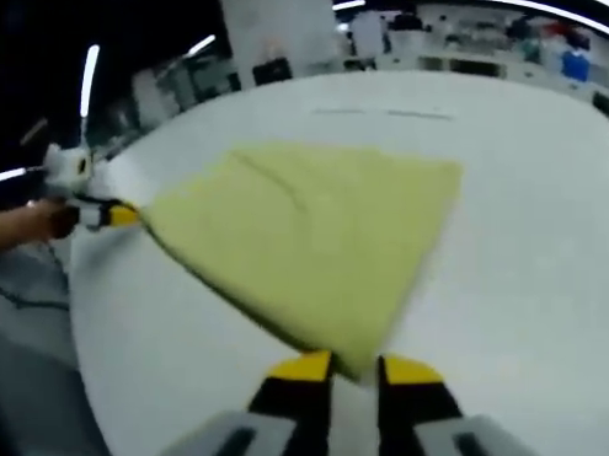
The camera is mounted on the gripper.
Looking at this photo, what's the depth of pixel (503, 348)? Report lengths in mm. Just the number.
94
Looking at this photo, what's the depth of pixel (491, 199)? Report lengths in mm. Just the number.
181
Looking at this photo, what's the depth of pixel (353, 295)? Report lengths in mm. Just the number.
149
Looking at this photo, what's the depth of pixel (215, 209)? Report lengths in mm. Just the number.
281
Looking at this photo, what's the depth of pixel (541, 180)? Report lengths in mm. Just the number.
180
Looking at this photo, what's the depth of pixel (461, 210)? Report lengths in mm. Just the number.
181
